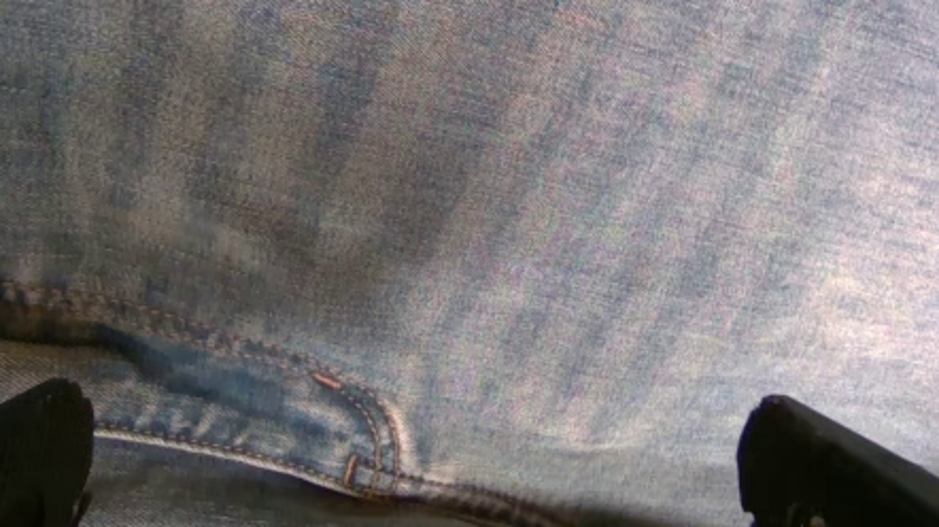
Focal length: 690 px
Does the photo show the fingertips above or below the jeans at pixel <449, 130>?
below

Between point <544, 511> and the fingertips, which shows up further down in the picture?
point <544, 511>

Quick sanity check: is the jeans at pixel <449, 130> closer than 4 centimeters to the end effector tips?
no

